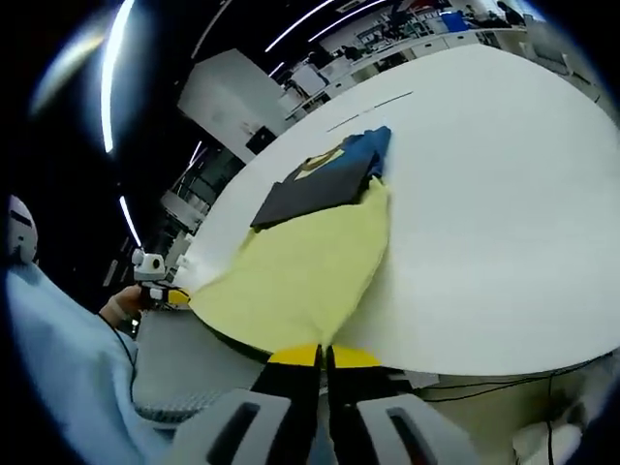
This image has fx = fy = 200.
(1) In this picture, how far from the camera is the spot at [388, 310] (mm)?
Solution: around 157 millimeters
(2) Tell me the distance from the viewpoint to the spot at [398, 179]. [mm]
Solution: around 237 millimeters
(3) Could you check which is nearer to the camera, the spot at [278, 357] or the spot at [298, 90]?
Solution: the spot at [278, 357]
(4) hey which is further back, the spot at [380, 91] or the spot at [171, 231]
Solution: the spot at [171, 231]
